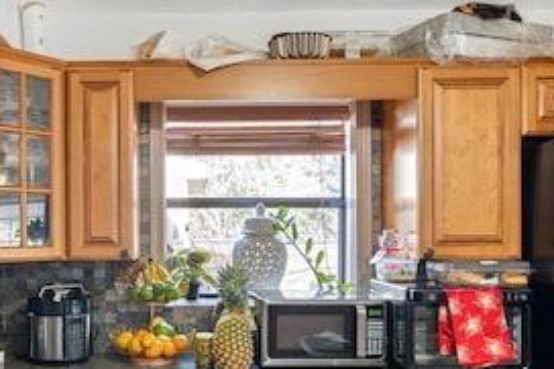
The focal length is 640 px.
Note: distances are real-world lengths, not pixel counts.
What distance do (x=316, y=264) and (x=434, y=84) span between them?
97 cm

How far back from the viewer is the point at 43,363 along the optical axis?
8.13ft

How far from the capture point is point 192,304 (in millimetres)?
2940

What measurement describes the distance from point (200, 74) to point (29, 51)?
0.70m

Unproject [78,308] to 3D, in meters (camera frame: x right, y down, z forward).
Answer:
(-0.81, 0.51, 2.52)

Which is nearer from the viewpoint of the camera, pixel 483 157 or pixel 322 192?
pixel 483 157

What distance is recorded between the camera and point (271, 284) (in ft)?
9.70

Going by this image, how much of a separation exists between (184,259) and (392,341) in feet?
2.99

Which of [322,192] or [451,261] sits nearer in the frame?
[451,261]

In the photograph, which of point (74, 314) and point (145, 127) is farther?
point (145, 127)

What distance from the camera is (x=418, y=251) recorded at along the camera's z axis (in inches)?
107

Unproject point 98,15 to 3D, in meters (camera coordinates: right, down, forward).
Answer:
(-0.85, -0.80, 3.01)

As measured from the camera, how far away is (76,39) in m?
2.98

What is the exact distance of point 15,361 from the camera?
256cm

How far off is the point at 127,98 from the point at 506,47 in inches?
58.6

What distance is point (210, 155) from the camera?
3170 mm

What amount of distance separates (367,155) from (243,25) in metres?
0.85

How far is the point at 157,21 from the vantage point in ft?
10.00

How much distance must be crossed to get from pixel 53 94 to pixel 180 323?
1168mm

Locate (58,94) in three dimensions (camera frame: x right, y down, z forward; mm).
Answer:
(-890, -365, 2525)

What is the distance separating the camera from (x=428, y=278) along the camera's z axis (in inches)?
105
